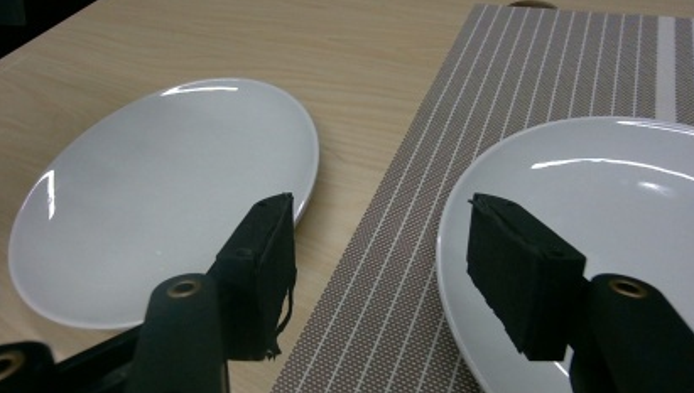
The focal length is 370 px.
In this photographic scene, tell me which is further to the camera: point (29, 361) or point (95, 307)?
point (95, 307)

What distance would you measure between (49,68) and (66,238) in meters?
0.277

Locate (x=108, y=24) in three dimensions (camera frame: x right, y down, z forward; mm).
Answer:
(-294, -213, 452)

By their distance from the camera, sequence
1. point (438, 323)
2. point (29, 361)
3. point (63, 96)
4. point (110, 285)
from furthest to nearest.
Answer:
point (63, 96) > point (110, 285) > point (438, 323) > point (29, 361)

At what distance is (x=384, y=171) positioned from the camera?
247 millimetres

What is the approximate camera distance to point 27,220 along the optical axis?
239 mm

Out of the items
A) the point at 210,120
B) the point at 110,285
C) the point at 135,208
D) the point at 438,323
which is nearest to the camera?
the point at 438,323

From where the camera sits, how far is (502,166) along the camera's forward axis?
0.724ft

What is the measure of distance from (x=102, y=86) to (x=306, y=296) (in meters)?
0.321

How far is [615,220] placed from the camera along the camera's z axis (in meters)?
0.202

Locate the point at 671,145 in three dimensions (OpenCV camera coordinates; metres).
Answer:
(0.192, -0.030, 0.213)

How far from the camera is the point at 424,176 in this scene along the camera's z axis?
0.239 m

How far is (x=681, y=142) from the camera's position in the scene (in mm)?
211

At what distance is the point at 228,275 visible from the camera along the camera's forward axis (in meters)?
0.068

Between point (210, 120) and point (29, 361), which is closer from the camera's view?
point (29, 361)

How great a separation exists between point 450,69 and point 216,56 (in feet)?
0.751

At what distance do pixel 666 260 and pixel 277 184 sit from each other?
0.729ft

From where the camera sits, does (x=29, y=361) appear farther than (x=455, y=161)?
No

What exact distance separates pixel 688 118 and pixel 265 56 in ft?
1.103

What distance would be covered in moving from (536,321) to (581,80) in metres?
0.273

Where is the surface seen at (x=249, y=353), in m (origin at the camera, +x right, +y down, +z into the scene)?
(-0.019, 0.031, 0.071)

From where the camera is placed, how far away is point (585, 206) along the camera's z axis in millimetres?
209

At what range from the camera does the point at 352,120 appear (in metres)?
0.282
